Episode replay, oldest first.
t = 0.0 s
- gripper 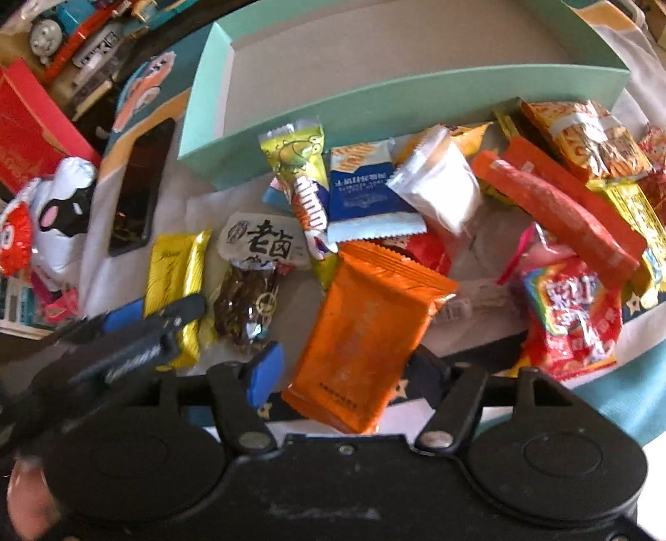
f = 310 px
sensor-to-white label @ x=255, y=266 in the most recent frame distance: 20.3 cm
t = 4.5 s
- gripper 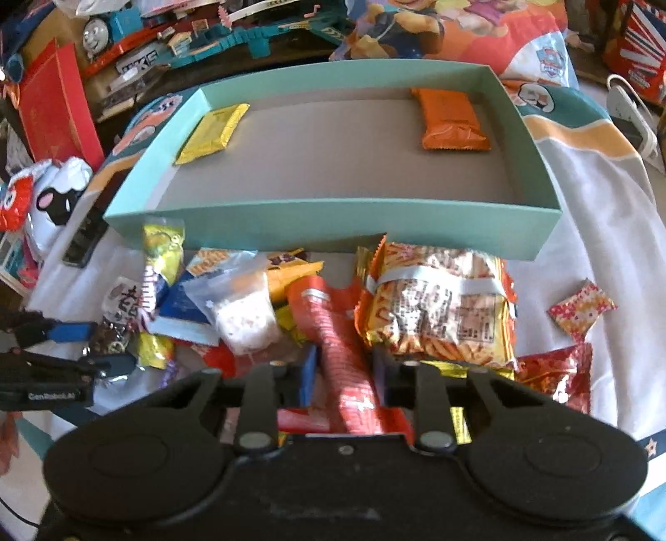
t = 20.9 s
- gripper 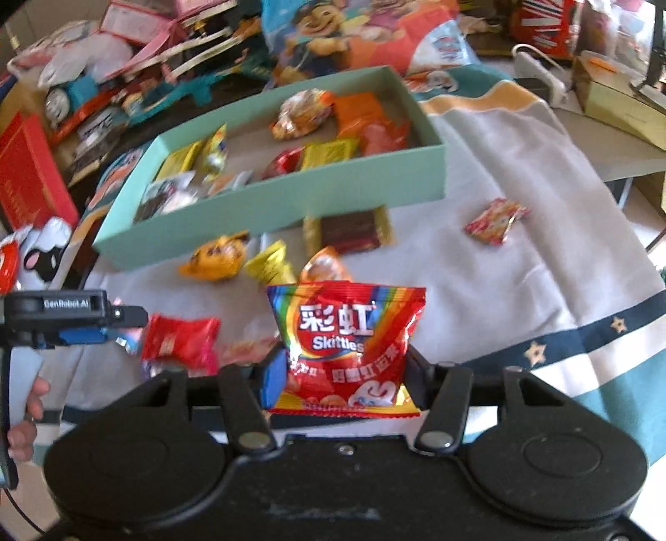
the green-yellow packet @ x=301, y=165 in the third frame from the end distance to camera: 17.2 cm
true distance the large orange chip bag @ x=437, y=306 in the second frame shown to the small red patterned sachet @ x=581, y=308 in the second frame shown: 12.0 cm
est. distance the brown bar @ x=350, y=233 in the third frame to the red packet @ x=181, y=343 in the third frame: 16.5 cm
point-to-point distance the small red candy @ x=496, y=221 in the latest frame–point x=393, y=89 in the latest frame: 26.0 cm
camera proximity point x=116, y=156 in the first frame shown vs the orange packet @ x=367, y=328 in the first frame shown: The orange packet @ x=367, y=328 in the first frame shown
